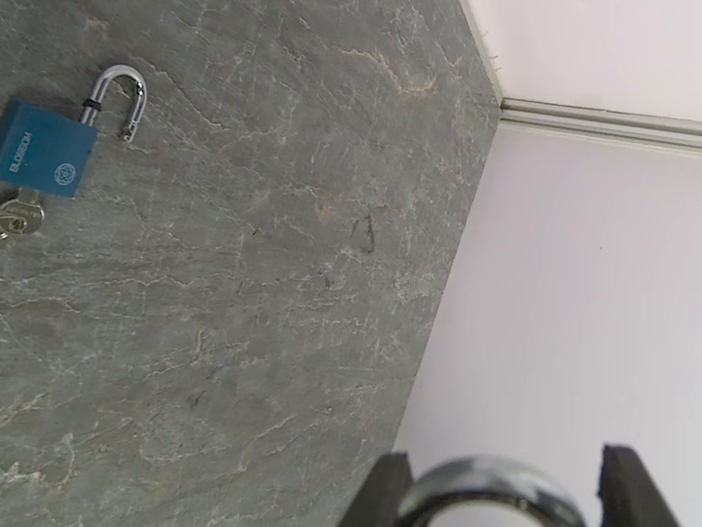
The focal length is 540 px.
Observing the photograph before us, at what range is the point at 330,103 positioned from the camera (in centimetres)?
47.0

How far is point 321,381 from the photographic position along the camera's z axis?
0.557 meters

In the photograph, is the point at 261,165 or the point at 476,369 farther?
the point at 476,369

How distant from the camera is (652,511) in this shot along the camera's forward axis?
2.88 inches

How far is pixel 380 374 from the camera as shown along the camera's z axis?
654 millimetres

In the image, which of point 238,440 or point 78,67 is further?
point 238,440

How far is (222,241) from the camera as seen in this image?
16.40 inches

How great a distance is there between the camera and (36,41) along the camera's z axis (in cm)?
29.5

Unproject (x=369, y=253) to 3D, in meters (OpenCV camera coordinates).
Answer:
(0.023, -0.012, 0.575)

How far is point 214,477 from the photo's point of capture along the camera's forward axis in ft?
1.548

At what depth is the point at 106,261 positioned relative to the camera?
0.355m

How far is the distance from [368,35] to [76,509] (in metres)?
0.375

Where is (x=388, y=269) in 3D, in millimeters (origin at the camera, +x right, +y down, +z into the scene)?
(46, 5, 618)

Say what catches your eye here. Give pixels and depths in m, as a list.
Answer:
- blue padlock [42, 155]: 0.298 m

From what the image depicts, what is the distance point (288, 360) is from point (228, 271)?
0.371 feet

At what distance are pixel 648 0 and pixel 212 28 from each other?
1.560 ft

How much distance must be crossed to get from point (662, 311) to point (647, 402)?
11.1cm

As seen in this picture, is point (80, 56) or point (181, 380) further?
point (181, 380)
